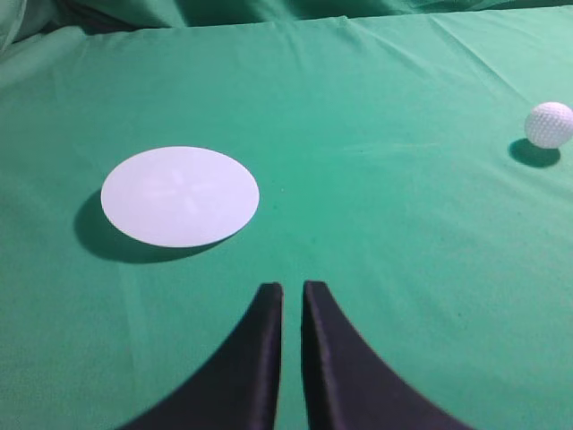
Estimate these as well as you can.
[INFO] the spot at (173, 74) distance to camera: 524mm
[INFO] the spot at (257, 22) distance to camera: 680mm
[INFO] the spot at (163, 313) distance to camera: 266mm
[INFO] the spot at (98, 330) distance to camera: 257mm
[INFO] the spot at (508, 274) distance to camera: 289mm
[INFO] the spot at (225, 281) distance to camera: 284mm
